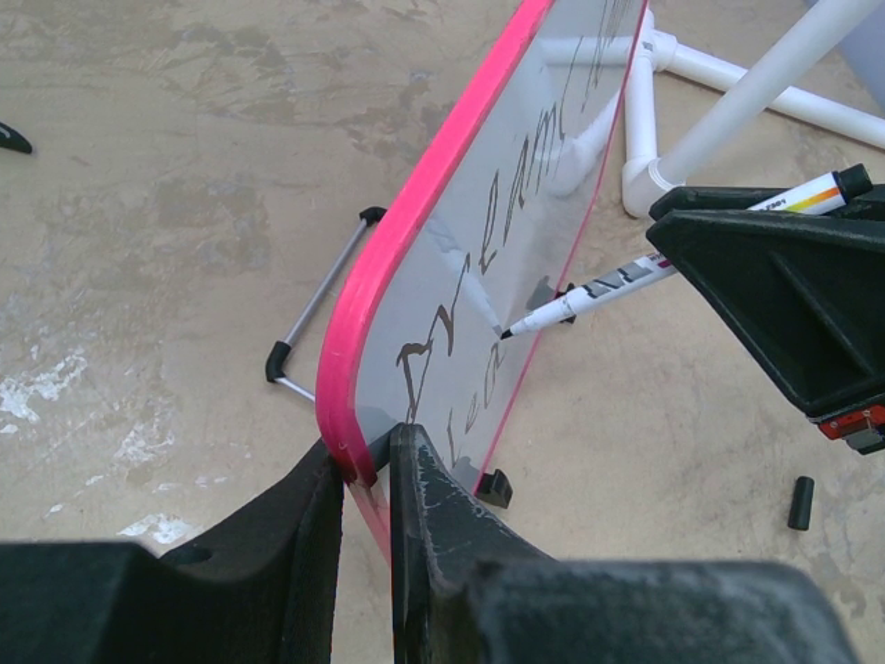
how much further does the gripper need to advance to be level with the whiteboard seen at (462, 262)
3.5 centimetres
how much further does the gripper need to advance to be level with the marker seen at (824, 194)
7.2 centimetres
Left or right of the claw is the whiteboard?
Right
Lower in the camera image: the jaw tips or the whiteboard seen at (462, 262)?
The jaw tips
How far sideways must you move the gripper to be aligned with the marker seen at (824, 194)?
Right: 13.6 centimetres
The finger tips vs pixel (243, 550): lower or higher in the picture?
Higher
